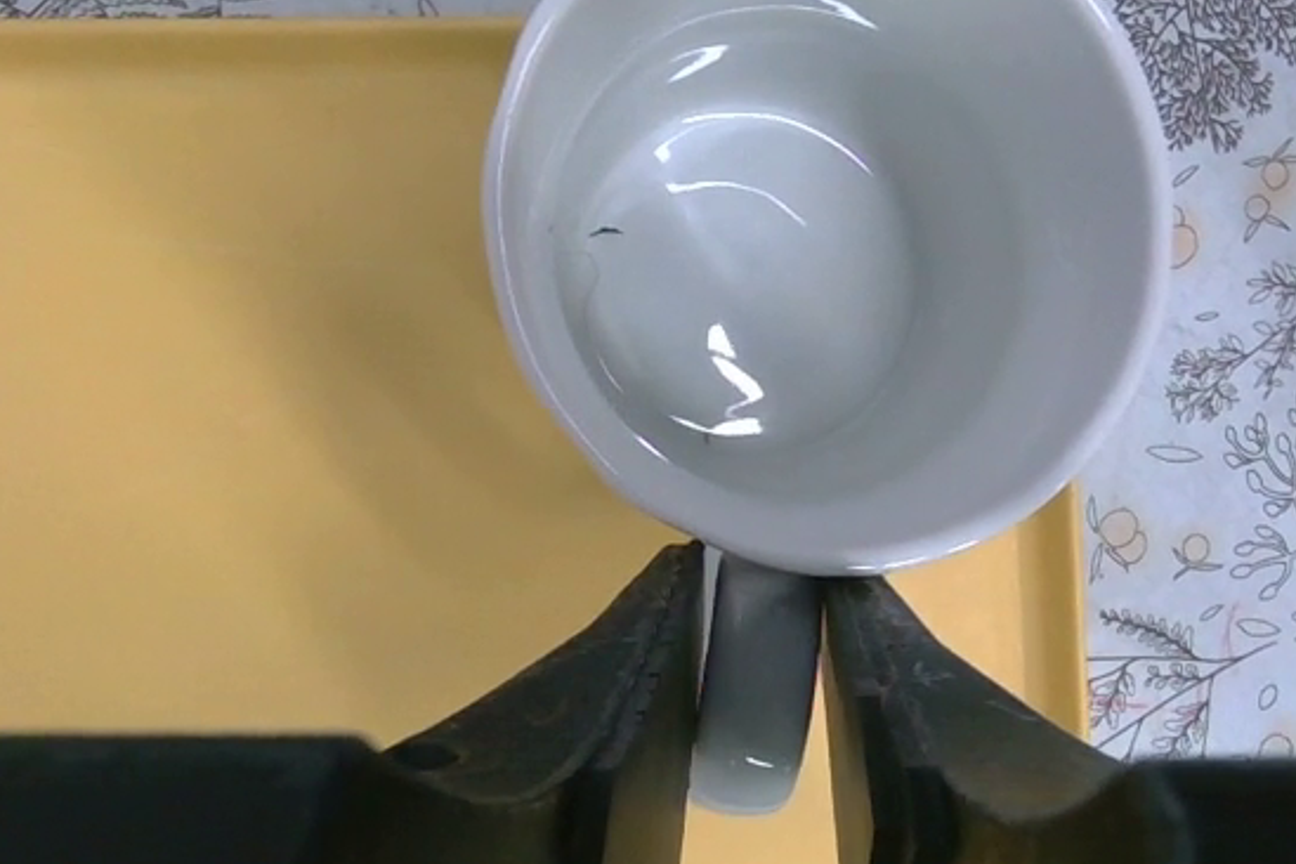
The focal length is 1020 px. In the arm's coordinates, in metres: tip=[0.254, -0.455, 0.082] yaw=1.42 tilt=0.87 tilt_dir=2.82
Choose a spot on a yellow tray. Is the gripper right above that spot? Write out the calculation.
Yellow tray: at (135, 352)
Where the gripper would land: (771, 584)
Gap right in the image ≈ -0.111 m
Gap up in the image ≈ 0.038 m
Image right, in the arm's axes = (cos(yaw), sin(yaw)) = (cos(1.42), sin(1.42)) = (0.150, 0.989)
Image up, in the arm's axes = (-sin(yaw), cos(yaw)) = (-0.989, 0.150)
Move = gap right * image right + gap up * image up = -0.111 * (0.150, 0.989) + 0.038 * (-0.989, 0.150) = (-0.054, -0.104) m
Target = tip + move = (0.254, -0.455) + (-0.054, -0.104) = (0.200, -0.559) m
Length of the move = sqrt((-0.054)^2 + (-0.104)^2) = 0.117 m
Lined up (within 0.02 m)? 0.117 >= 0.02, so no
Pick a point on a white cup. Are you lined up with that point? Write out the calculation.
White cup: at (832, 211)
Where the gripper would land: (771, 584)
Gap right in the image ≈ 0.010 m
Gap up in the image ≈ 0.056 m
Image right, in the arm's axes = (cos(yaw), sin(yaw)) = (cos(1.42), sin(1.42)) = (0.150, 0.989)
Image up, in the arm's axes = (-sin(yaw), cos(yaw)) = (-0.989, 0.150)
Move = gap right * image right + gap up * image up = 0.010 * (0.150, 0.989) + 0.056 * (-0.989, 0.150) = (-0.054, 0.018) m
Target = tip + move = (0.254, -0.455) + (-0.054, 0.018) = (0.200, -0.437) m
Length of the move = sqrt((-0.054)^2 + 0.018^2) = 0.057 m
Lined up (within 0.02 m)? 0.057 >= 0.02, so no
